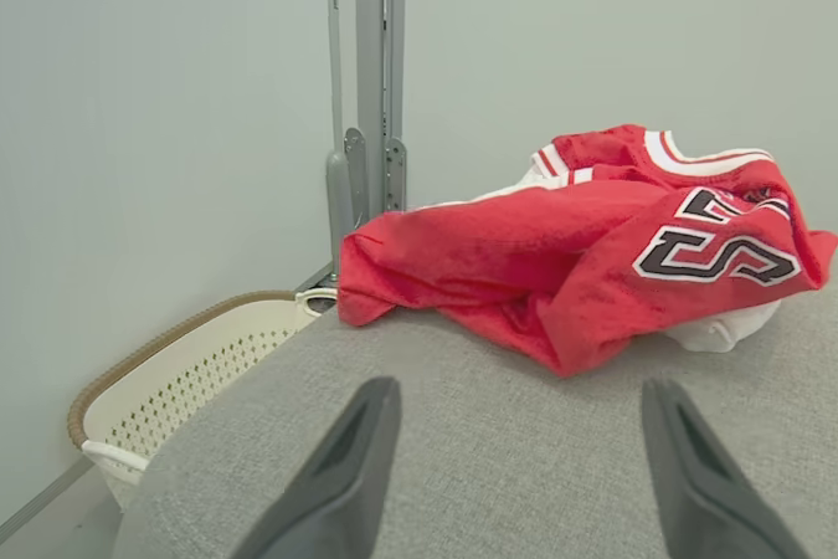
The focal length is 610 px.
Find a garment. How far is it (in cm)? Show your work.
Position in the image: (596, 241)
Edges: (338, 291), (804, 217)
Size in the image = √((804 - 338)² + (291 - 217)²) = 472 px
Actual size ≈ 23.1 cm
Distance = focal length × actual size / size in the image = 610 × 23.1 / 472 = 29.9 cm
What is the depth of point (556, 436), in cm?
27.1
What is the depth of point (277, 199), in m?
0.767
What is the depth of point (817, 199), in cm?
78.5
